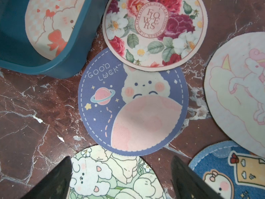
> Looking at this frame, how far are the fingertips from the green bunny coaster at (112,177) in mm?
98 millimetres
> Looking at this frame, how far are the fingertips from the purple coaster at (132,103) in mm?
99 millimetres
